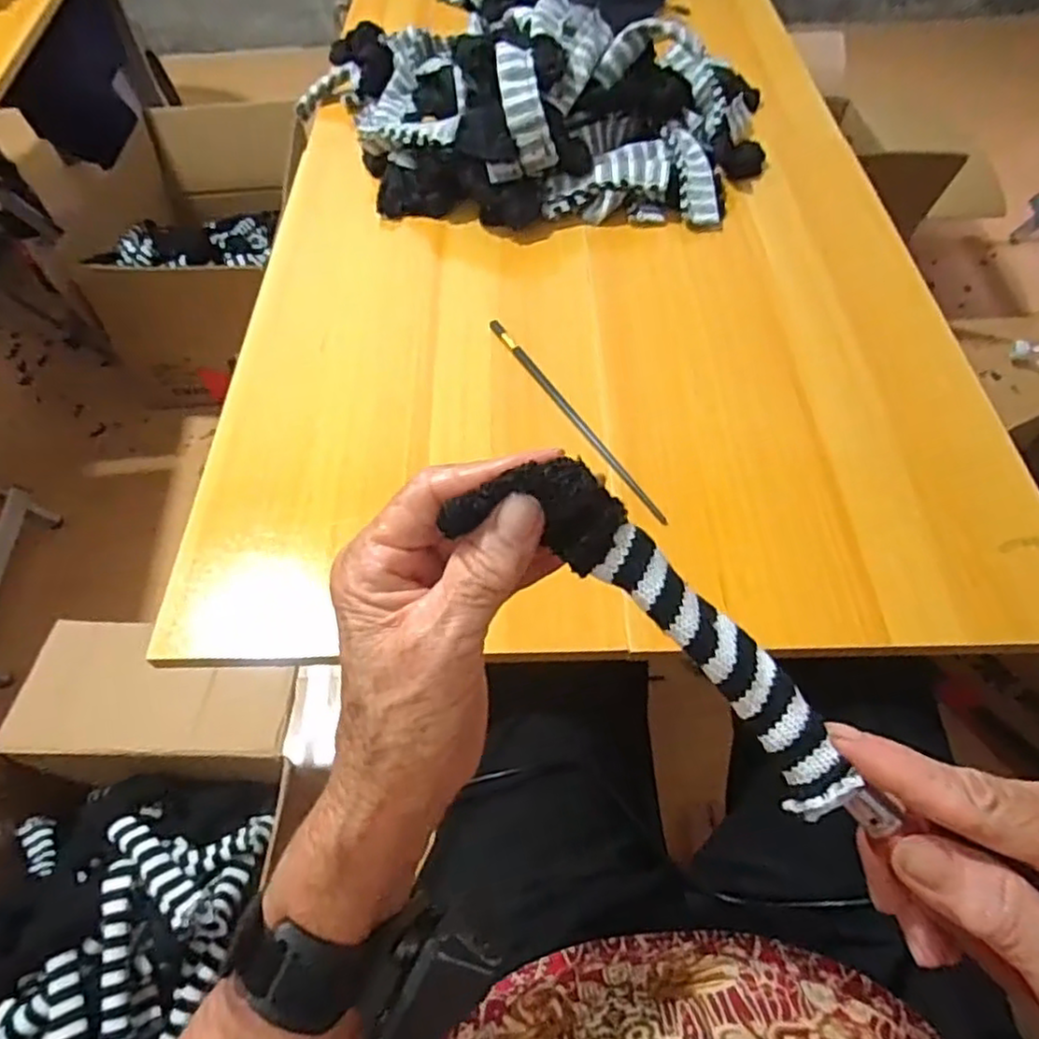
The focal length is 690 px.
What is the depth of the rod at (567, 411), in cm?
52.5
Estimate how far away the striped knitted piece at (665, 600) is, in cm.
22.7
